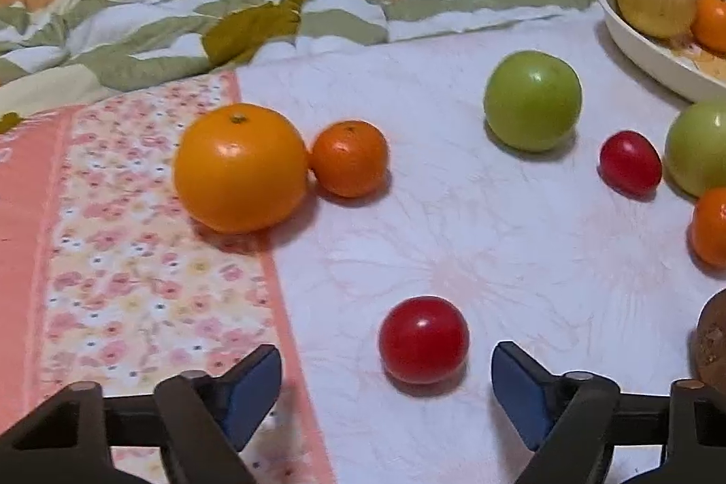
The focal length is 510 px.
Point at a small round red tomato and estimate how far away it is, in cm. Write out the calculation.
Position in the image: (424, 334)
Edges: (378, 340), (468, 340)
Size in pixels = 468 − 378 = 90 px
Physical size ≈ 3.0 cm
Distance = focal length × physical size / size in pixels = 510 × 3.0 / 90 = 17.0 cm
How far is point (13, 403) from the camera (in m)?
0.158
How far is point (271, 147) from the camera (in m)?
0.198
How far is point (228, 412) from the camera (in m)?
0.108
